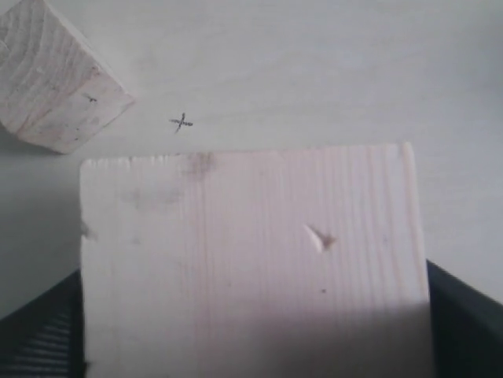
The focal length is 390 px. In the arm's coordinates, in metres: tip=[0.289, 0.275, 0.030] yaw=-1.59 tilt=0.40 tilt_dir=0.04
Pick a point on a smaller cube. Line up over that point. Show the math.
Smaller cube: at (54, 78)
Where the gripper would land: (255, 281)
Gap right in the image ≈ -0.071 m
Gap up in the image ≈ 0.067 m
Image right, in the arm's axes = (cos(yaw), sin(yaw)) = (cos(-1.59), sin(-1.59)) = (-0.019, -1.000)
Image up, in the arm's axes = (-sin(yaw), cos(yaw)) = (1.000, -0.019)
Move = gap right × image right + gap up × image up = -0.071 × (-0.019, -1.000) + 0.067 × (1.000, -0.019) = (0.068, 0.070) m
Goal = tip + move = (0.289, 0.275) + (0.068, 0.070) = (0.357, 0.345) m
Length of the move = √(0.068² + 0.070²) = 0.098 m
Lined up already (within 0.02 m)? 0.098 ≥ 0.02, so no
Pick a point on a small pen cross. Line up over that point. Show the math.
Small pen cross: at (182, 122)
Where the gripper would land: (255, 281)
Gap right in the image ≈ -0.033 m
Gap up in the image ≈ 0.058 m
Image right, in the arm's axes = (cos(yaw), sin(yaw)) = (cos(-1.59), sin(-1.59)) = (-0.019, -1.000)
Image up, in the arm's axes = (-sin(yaw), cos(yaw)) = (1.000, -0.019)
Move = gap right × image right + gap up × image up = -0.033 × (-0.019, -1.000) + 0.058 × (1.000, -0.019) = (0.059, 0.032) m
Goal = tip + move = (0.289, 0.275) + (0.059, 0.032) = (0.348, 0.307) m
Length of the move = √(0.059² + 0.032²) = 0.067 m
Lined up already (within 0.02 m)? 0.067 ≥ 0.02, so no
